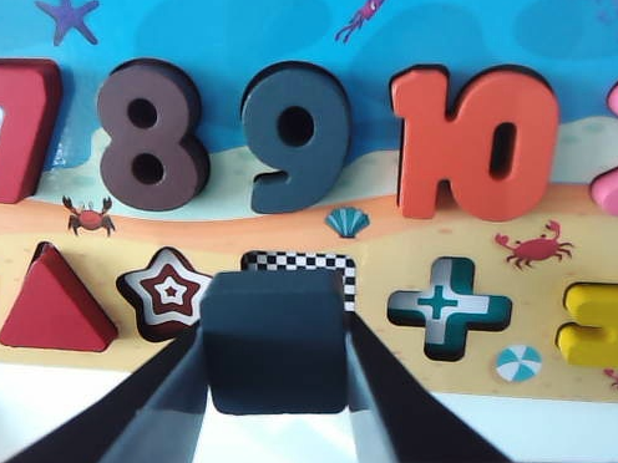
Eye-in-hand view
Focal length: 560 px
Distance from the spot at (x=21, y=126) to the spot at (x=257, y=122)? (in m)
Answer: 0.063 m
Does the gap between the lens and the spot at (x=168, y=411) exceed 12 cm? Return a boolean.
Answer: false
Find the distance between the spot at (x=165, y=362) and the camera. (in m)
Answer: 0.097 m
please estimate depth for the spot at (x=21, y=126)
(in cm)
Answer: 15.1 cm
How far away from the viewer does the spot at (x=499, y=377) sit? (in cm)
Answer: 17.6 cm
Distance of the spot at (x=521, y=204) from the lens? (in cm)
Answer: 14.5 cm
